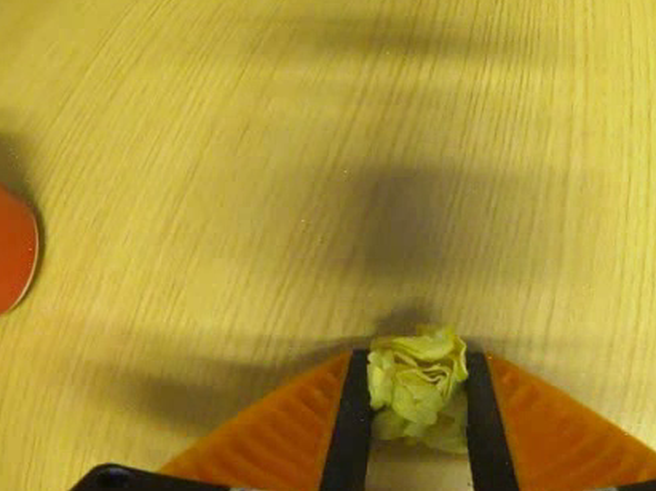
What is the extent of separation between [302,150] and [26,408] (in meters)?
0.167

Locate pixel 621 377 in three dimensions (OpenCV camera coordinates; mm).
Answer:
(98, 57, 152)

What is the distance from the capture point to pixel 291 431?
0.111 meters

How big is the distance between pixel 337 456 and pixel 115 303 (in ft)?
0.382

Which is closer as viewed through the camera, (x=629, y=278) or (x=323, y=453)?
(x=323, y=453)

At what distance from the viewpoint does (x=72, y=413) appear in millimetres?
170

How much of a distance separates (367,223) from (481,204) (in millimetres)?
41

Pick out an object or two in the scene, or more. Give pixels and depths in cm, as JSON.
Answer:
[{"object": "crumpled paper", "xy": [420, 383], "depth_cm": 13.7}, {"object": "wooden desktop", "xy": [487, 48], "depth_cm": 19.2}]

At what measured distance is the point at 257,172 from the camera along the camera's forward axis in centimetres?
18.9

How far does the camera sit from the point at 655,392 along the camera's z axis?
0.147 m

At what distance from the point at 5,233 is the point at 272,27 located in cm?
15.1

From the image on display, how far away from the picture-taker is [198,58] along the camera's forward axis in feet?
0.686

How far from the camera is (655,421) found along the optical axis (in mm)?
143

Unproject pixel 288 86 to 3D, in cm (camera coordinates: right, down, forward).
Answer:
(-1.7, -7.2, 19.9)

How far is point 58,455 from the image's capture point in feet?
0.544

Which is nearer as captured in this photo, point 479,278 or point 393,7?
point 479,278

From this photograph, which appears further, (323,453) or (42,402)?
(42,402)

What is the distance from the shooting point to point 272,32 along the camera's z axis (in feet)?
0.683
